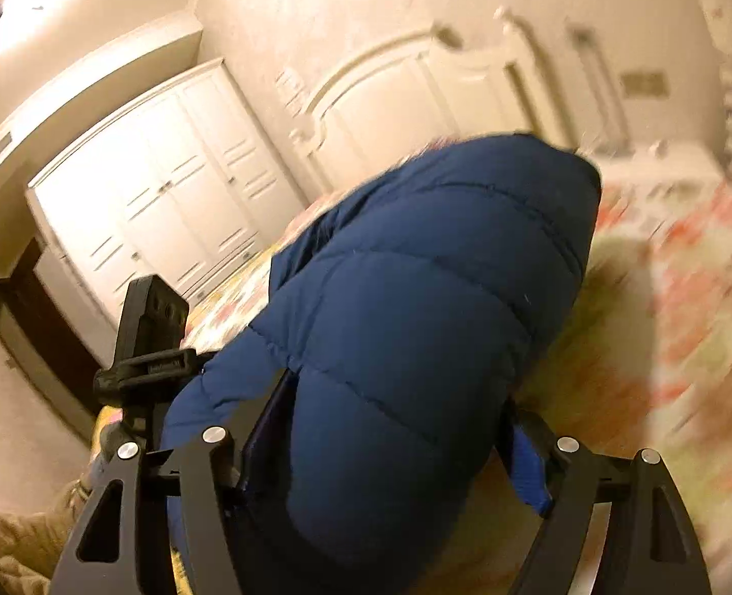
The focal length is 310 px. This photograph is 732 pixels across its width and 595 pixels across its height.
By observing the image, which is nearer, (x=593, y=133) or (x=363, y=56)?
(x=593, y=133)

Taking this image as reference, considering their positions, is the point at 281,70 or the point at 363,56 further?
the point at 281,70

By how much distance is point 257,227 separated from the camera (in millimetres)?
2218

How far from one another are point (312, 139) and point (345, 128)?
32.4 cm

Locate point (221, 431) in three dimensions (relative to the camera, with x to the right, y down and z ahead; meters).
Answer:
(-0.038, 0.035, 0.071)

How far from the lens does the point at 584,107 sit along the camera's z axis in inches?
28.27

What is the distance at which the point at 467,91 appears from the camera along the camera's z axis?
949mm

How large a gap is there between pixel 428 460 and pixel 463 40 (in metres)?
1.29

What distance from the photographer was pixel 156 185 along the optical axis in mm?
1704

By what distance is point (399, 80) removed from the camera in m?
1.09

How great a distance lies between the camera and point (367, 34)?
3.423ft

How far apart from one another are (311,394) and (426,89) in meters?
1.32

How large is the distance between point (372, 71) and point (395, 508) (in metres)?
1.49

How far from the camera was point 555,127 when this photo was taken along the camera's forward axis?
0.82 meters

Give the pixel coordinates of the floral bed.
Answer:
(682, 317)

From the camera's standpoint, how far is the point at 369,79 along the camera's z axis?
46.27 inches

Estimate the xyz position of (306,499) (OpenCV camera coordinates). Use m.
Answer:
(-0.017, 0.055, 0.072)

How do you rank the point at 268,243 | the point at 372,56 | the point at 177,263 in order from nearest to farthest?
the point at 372,56 → the point at 177,263 → the point at 268,243
